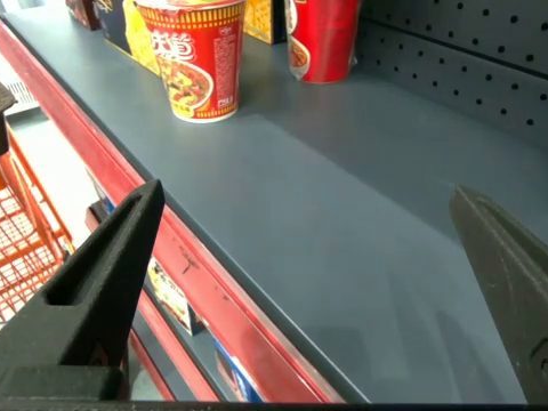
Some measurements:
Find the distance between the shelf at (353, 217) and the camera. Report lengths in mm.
255 mm
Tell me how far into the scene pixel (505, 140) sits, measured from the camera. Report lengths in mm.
314 mm
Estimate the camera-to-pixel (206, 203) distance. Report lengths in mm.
266 mm
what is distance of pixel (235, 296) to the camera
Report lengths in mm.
235 mm
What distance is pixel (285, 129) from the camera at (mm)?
323 mm
